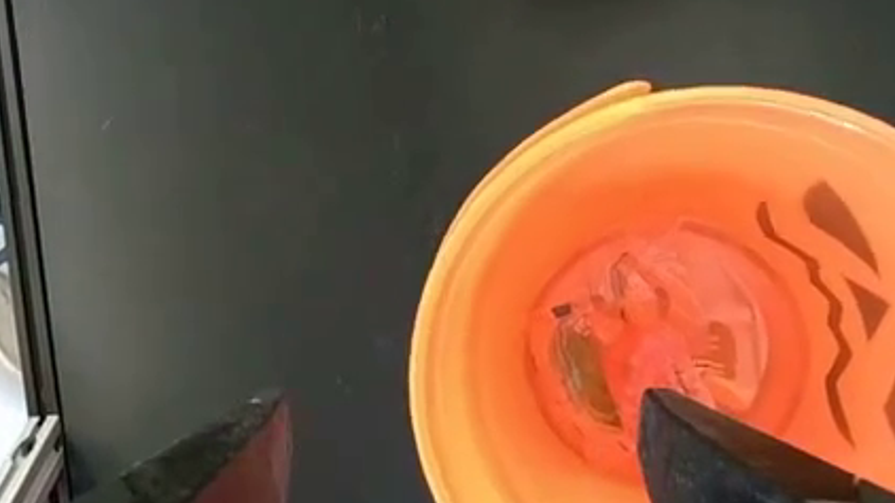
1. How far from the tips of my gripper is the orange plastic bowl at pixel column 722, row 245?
About 7.6 inches.
